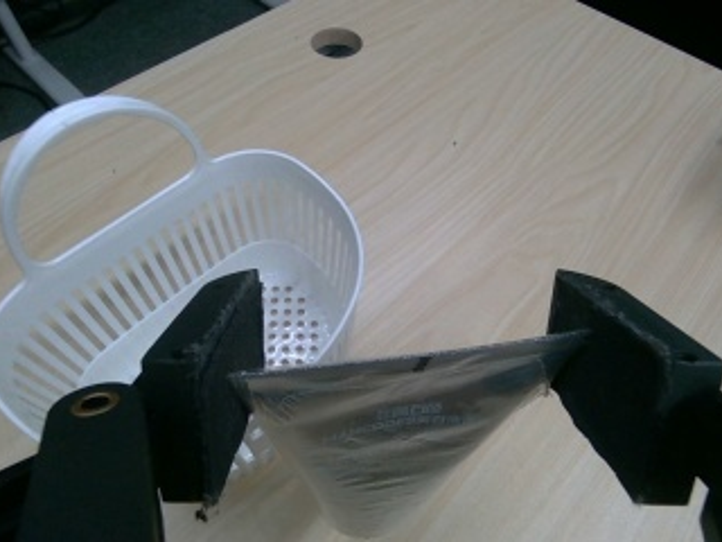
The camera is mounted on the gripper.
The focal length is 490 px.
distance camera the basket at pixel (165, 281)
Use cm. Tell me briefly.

The depth of the basket at pixel (165, 281) is 26.7 centimetres.

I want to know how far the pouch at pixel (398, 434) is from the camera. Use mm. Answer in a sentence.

From the viewpoint of this photo, the pouch at pixel (398, 434) is 83 millimetres away.

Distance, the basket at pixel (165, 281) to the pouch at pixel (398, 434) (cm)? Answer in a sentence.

The Euclidean distance from the basket at pixel (165, 281) to the pouch at pixel (398, 434) measures 21.7 centimetres.

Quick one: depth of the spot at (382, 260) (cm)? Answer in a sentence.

The distance between the lens and the spot at (382, 260) is 34.3 centimetres.

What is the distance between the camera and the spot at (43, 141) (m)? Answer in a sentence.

The camera is separated from the spot at (43, 141) by 0.174 metres.

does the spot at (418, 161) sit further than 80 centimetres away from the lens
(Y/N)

N

